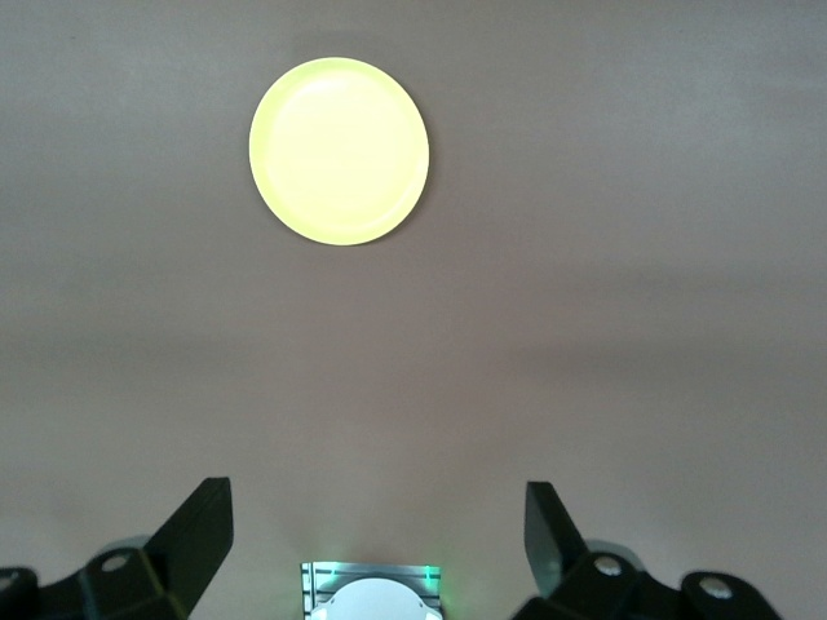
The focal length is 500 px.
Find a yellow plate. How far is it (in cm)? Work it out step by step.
Position in the image: (337, 132)
Opposite edges: (339, 58), (339, 244)
Size in the image = 244 - 58 = 186 px
Real size ≈ 18.7 cm
Depth = focal length * real size / size in the image = 500 * 18.7 / 186 = 50.3 cm
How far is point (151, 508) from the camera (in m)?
0.675
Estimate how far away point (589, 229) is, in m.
0.549
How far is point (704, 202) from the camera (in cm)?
53.8
